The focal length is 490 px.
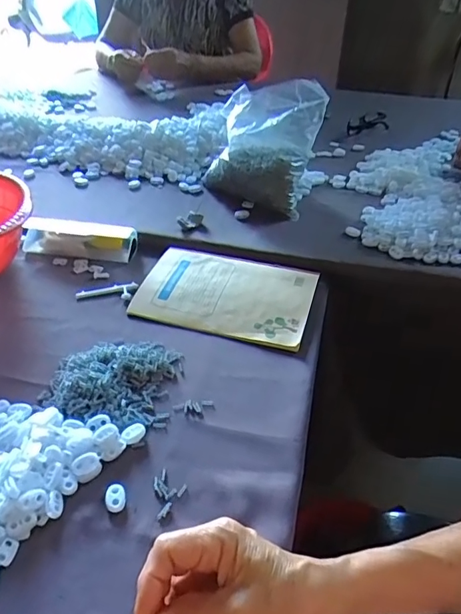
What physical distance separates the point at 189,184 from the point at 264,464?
1.809 ft

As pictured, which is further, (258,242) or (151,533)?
(258,242)

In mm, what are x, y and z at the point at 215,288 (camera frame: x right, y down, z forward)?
(-19, -24, 604)

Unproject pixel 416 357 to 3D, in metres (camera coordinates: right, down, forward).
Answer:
(0.291, 0.080, 0.760)

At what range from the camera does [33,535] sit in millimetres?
372

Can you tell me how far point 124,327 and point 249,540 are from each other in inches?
12.56

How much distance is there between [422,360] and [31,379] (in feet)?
1.864

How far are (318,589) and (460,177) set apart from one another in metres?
0.784

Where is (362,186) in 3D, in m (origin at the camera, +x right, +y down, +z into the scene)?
(0.228, -0.207, 0.837)

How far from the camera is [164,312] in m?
0.581

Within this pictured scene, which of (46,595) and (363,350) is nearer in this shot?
(46,595)

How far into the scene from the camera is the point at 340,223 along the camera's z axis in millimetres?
729

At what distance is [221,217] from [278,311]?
0.239 metres

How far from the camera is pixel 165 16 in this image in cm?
155.9

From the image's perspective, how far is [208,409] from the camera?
471mm

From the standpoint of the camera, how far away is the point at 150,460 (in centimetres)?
42.5

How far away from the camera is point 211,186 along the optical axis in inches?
32.41

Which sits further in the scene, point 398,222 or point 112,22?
point 112,22

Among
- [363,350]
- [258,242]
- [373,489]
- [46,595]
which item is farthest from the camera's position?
[373,489]

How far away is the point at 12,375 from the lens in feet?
1.651

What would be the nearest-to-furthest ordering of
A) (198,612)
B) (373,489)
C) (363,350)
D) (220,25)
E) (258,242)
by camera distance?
(198,612), (258,242), (363,350), (373,489), (220,25)

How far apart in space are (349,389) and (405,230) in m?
0.291

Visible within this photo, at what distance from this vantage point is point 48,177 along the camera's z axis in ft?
2.851
